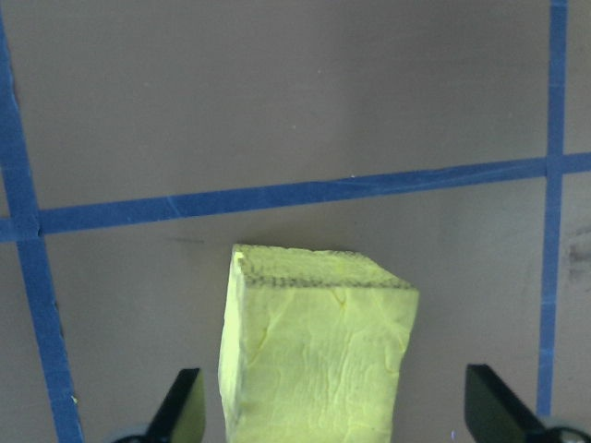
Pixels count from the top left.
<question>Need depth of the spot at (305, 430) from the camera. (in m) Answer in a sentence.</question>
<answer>The camera sees the spot at (305, 430) at a depth of 0.144 meters.</answer>
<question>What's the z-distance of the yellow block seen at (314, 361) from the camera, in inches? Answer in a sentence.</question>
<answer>The range from the camera to the yellow block seen at (314, 361) is 5.6 inches.</answer>
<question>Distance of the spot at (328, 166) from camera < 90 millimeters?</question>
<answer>No</answer>
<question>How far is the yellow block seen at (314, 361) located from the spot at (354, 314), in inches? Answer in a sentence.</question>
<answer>Measured point to point, the yellow block seen at (314, 361) and the spot at (354, 314) are 0.8 inches apart.</answer>
